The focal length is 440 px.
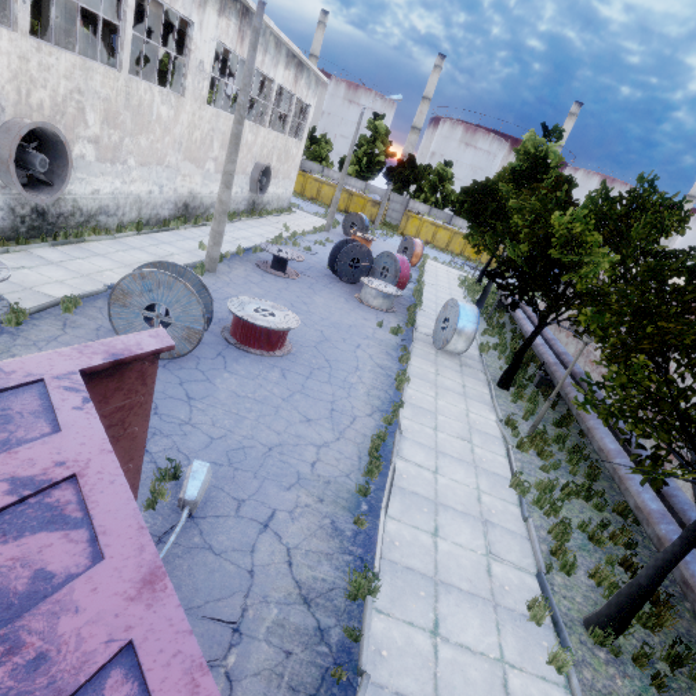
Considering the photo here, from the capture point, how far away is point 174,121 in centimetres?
1944

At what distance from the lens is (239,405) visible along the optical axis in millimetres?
9572

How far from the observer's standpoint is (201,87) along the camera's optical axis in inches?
809

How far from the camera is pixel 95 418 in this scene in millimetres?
3136

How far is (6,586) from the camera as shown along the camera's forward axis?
1959mm

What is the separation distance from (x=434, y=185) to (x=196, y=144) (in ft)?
137

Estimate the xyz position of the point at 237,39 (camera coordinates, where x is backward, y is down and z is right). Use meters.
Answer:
(-22.07, -14.50, -5.22)

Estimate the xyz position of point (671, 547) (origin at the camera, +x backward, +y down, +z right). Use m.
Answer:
(-6.31, 2.96, 4.77)

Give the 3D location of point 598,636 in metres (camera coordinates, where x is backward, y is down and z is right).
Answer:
(-6.72, 4.61, 4.01)

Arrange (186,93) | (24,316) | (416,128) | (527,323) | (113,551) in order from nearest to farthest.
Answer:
1. (113,551)
2. (24,316)
3. (186,93)
4. (527,323)
5. (416,128)

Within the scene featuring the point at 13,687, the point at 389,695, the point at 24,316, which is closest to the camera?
the point at 13,687

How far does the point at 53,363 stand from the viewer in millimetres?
3562

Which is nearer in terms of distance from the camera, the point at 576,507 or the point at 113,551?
the point at 113,551

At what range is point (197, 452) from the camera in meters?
7.79

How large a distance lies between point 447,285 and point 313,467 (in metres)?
25.5

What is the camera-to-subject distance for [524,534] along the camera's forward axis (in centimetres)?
872

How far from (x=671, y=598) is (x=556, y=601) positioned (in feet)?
10.0

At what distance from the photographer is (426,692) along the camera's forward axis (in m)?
5.17

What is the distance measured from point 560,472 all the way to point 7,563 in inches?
487

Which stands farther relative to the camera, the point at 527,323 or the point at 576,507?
the point at 527,323

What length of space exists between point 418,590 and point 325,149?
226 feet

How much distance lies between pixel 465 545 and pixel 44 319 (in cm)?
1036

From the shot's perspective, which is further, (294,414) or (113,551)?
(294,414)
